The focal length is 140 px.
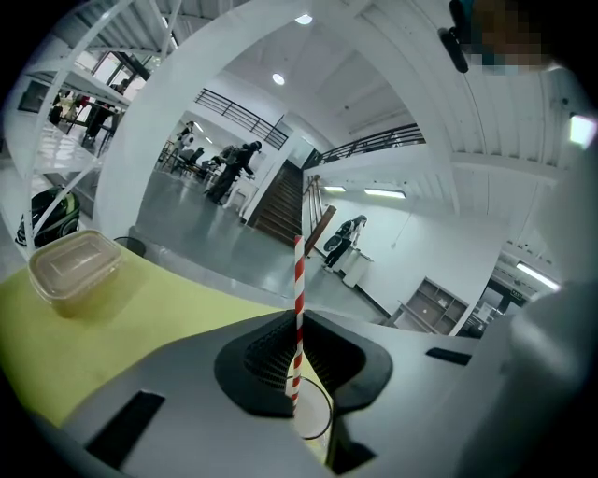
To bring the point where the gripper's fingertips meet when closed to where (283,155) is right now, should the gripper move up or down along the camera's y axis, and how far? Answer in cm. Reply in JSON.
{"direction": "up", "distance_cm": 175.5}

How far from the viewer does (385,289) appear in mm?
2486

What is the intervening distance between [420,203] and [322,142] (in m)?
6.32

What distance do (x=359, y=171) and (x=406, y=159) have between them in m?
1.36

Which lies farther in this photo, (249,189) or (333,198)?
(333,198)

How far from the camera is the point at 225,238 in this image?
61.76 inches

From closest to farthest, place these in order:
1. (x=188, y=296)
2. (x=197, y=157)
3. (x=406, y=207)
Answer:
(x=188, y=296) → (x=406, y=207) → (x=197, y=157)

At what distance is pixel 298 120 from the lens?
5.87m

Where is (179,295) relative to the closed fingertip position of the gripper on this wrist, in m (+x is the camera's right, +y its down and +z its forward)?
(-0.257, 0.066, 0.126)

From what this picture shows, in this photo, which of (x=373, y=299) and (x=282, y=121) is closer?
(x=373, y=299)

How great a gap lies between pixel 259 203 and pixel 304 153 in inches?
242.98

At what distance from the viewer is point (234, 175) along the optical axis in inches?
107.78

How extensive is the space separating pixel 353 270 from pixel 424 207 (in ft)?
6.82

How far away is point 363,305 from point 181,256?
2.58 m

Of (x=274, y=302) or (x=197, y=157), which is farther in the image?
(x=197, y=157)

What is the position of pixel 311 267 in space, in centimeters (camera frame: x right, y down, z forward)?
(26.4, 53.1, 260.2)

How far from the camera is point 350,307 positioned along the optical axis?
1.80 metres

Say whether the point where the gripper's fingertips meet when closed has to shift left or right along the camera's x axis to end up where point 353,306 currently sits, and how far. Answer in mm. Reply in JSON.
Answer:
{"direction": "right", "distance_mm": 815}

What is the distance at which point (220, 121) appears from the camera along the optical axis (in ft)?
14.58

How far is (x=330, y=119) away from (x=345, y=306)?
7.56 metres

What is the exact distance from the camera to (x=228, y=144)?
5504 mm

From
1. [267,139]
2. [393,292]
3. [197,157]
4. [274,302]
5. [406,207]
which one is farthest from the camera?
[267,139]

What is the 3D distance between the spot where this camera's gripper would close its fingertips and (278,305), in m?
1.14

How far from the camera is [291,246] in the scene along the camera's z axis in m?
3.15

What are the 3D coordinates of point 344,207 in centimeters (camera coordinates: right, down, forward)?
(156.9, -106.0, 454.6)

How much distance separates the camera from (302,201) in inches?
178.35

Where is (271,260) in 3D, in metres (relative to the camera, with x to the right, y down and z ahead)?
(-0.337, 0.270, 1.797)
